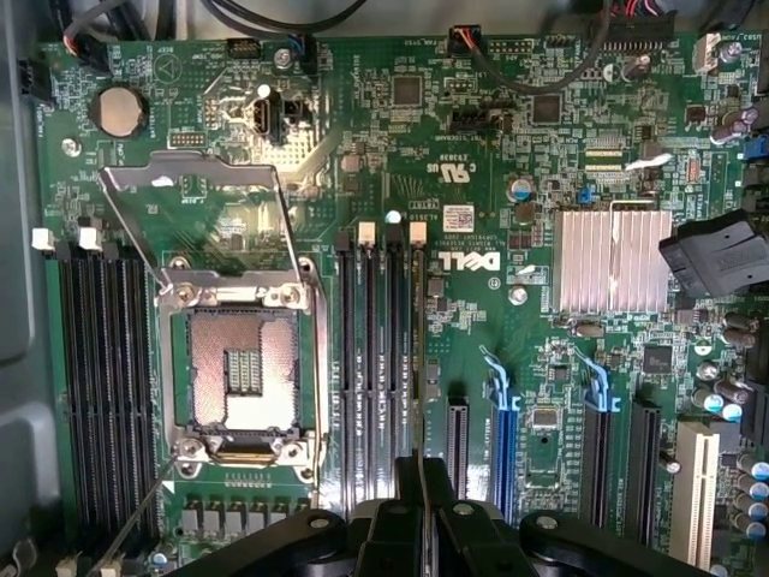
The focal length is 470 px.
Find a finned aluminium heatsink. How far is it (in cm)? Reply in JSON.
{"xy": [609, 269], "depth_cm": 19.3}
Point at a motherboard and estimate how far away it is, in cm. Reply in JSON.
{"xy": [338, 257], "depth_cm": 20.4}
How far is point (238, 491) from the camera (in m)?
0.221
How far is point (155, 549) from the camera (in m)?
0.222
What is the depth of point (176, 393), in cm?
21.7
